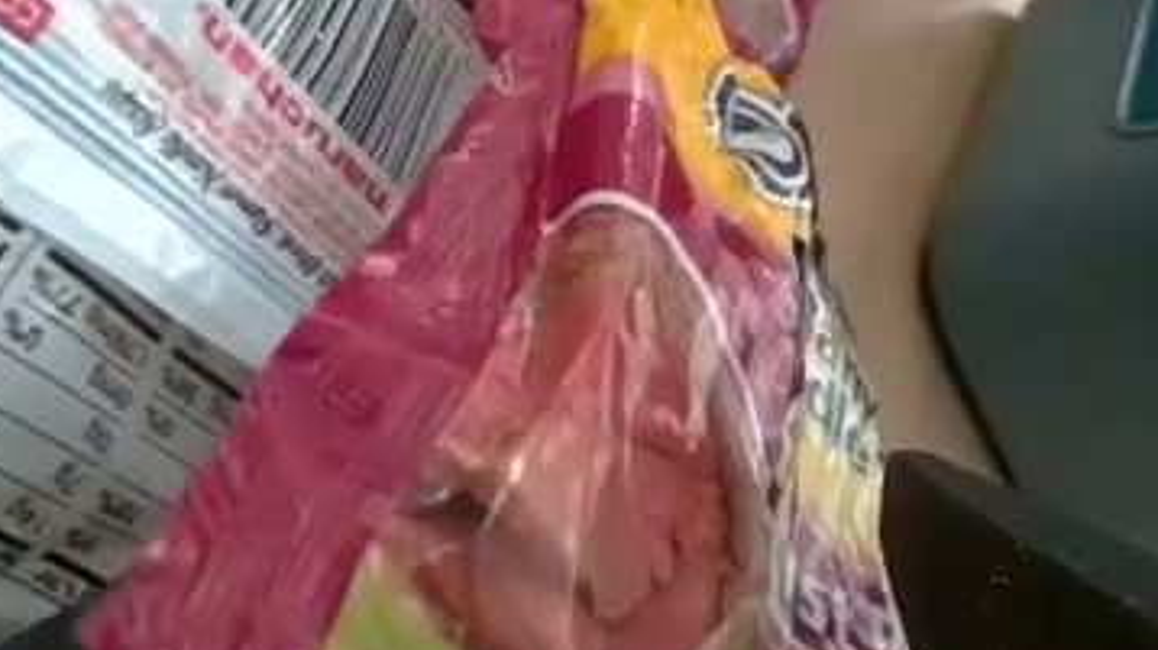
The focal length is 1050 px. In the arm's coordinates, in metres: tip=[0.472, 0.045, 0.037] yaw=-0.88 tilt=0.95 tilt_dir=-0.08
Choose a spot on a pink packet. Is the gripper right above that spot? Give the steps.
Pink packet: at (574, 464)
Going straight down, the gripper lands at: (592, 525)
Error right in the image: about -0.025 m
Error up in the image: about 0.001 m
Image right, in the arm's axes = (cos(yaw), sin(yaw)) = (cos(-0.88), sin(-0.88)) = (0.637, -0.771)
Image up, in the arm's axes = (-sin(yaw), cos(yaw)) = (0.771, 0.637)
Move = error right * image right + error up * image up = -0.025 * (0.637, -0.771) + 0.001 * (0.771, 0.637) = (-0.015, 0.020) m
New position = tip + move = (0.472, 0.045) + (-0.015, 0.020) = (0.457, 0.065) m
Distance to move = sqrt((-0.015)^2 + 0.020^2) = 0.025 m
Lined up (within 0.02 m)? 0.025 >= 0.02, so no
